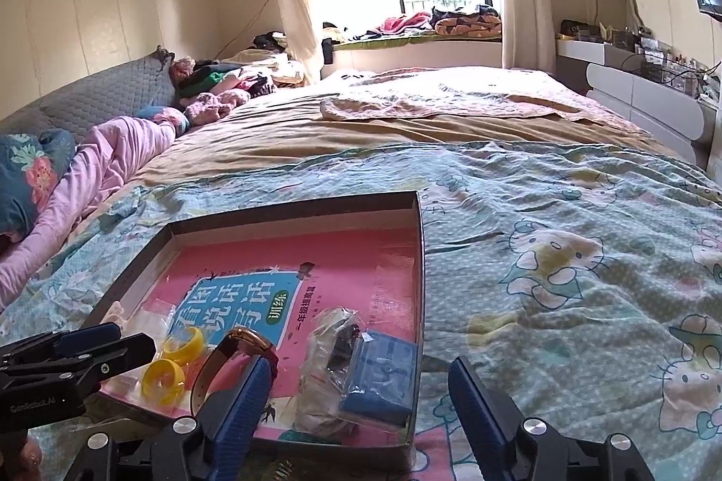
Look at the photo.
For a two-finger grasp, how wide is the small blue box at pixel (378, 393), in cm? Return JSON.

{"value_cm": 3.0}

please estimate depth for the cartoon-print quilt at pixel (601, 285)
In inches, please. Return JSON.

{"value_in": 7.7}

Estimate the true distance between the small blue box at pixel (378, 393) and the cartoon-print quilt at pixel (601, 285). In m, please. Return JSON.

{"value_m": 0.195}

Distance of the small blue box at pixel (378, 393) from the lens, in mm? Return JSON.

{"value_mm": 131}

